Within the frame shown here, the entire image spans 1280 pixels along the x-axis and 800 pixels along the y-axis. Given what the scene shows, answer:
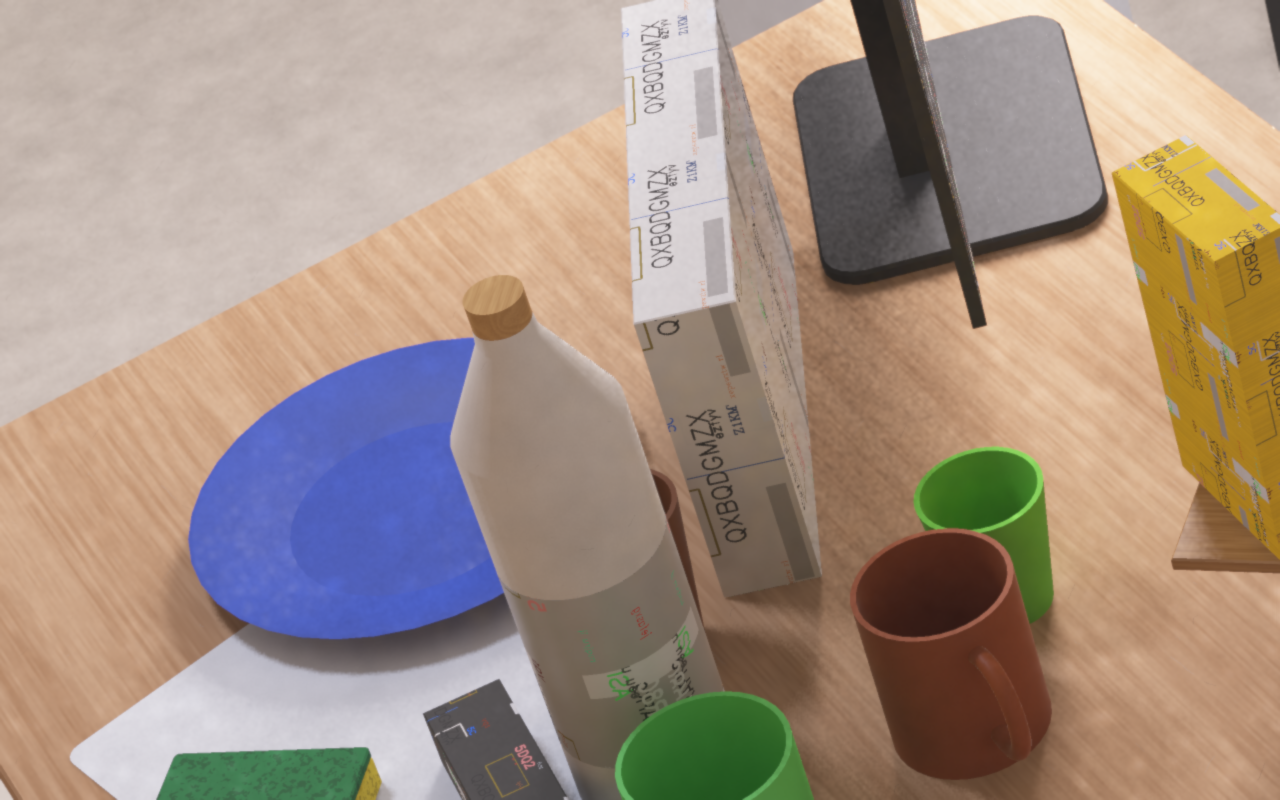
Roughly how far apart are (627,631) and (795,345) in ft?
1.191

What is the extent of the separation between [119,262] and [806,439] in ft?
6.366

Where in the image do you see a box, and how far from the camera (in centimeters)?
(717, 296), 227.5 centimeters

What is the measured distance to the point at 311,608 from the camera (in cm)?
245.5

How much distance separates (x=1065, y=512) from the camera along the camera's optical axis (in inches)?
93.38

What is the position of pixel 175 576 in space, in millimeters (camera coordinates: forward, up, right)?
(2530, -100, -263)

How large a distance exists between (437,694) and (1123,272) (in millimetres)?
463

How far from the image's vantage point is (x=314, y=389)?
2597mm

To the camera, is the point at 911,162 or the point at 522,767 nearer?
the point at 522,767

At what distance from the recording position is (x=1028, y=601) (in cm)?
229.9

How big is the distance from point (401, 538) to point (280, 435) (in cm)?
12.5

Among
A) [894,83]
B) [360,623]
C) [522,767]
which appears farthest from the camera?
[894,83]

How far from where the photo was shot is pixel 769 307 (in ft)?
7.940

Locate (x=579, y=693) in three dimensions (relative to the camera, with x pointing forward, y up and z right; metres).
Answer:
(2.216, -0.145, -0.030)

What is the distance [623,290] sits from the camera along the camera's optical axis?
8.633 feet

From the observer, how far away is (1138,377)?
8.018ft

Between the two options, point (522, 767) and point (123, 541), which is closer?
point (522, 767)

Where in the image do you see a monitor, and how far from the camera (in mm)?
(990,134), 2640 mm

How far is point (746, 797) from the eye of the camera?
6.992 feet
